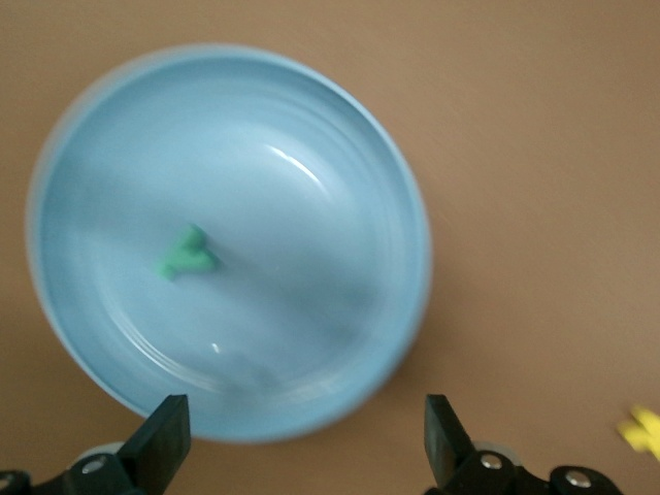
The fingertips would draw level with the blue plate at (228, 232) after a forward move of 57mm.
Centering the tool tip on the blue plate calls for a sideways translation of 46mm to the left.
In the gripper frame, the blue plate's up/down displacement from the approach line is 68mm up.
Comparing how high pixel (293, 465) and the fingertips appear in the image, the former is lower.
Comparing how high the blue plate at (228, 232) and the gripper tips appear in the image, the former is higher.
